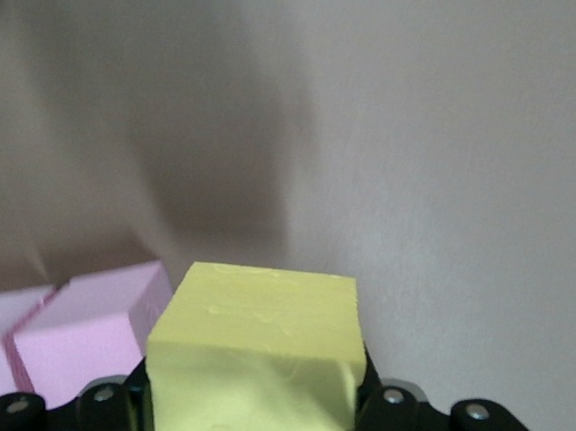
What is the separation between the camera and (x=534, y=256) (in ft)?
0.901

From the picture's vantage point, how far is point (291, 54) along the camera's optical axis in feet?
0.787

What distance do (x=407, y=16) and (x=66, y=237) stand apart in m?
0.236

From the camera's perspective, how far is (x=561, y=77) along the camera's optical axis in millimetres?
243

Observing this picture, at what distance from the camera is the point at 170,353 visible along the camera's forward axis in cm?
12.2

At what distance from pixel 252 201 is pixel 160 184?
55 millimetres

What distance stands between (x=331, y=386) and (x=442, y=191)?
17.3cm

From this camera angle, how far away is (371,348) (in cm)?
29.3

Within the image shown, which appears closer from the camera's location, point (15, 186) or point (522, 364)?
point (15, 186)

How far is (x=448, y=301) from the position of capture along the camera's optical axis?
28.4 centimetres

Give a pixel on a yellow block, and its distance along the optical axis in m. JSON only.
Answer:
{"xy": [262, 367], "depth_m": 0.121}

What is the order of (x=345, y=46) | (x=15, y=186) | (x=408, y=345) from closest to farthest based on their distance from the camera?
(x=345, y=46), (x=15, y=186), (x=408, y=345)

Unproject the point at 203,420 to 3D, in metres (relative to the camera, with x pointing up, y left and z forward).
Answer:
(-0.058, 0.024, 0.126)

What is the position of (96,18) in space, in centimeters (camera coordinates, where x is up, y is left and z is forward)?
(10.6, 10.3, 23.4)

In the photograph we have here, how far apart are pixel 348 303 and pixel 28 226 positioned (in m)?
0.213

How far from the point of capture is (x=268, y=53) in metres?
0.240

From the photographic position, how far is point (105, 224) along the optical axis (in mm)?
269

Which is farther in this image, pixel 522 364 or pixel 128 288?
pixel 522 364
